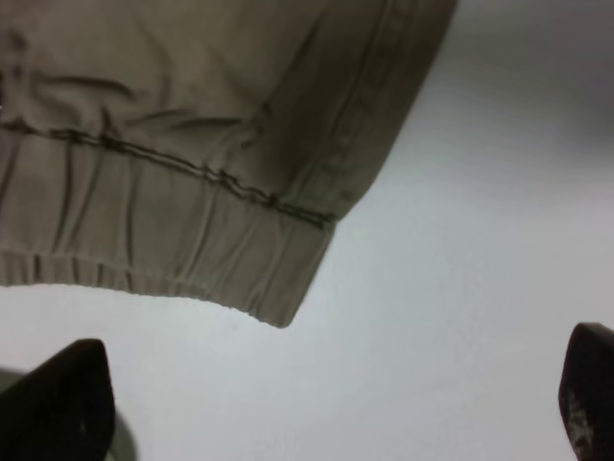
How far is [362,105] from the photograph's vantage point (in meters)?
0.190

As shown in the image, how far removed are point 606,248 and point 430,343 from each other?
6.6 centimetres

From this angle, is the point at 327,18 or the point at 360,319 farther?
the point at 360,319

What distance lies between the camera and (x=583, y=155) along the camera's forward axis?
185 mm

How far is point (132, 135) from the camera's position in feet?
0.651

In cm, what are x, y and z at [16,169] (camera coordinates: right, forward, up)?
(-9.8, 20.0, 2.0)

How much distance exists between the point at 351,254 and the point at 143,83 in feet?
0.299

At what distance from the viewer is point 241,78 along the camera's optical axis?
0.192 m

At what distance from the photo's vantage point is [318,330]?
0.701ft

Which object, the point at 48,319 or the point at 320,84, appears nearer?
the point at 320,84

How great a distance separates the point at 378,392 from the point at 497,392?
0.042 metres

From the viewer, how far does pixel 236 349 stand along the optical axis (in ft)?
0.724

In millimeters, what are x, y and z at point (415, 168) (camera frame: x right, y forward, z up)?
(36, 193, 20)

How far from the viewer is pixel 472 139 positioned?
0.618ft

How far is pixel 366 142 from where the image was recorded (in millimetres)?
193

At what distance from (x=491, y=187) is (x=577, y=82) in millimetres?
40

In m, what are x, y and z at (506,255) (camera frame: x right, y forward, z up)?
(0.067, 0.197, -0.009)

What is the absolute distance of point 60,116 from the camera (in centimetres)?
19.6

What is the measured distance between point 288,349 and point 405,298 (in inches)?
1.88

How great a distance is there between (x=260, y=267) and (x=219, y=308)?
0.095ft
